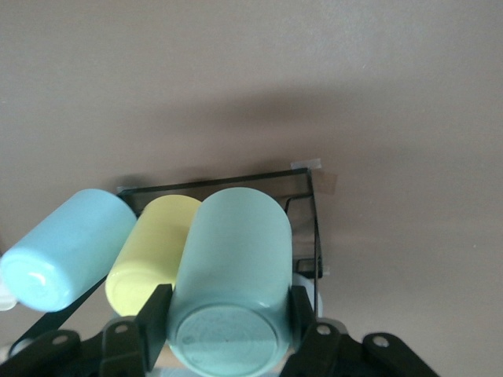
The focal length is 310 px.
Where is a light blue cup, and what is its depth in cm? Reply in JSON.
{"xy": [229, 329], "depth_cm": 12.7}
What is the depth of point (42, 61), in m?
0.316
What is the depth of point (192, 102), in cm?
30.7
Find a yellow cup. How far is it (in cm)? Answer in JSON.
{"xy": [147, 262], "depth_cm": 19.5}
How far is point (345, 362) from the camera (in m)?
0.103
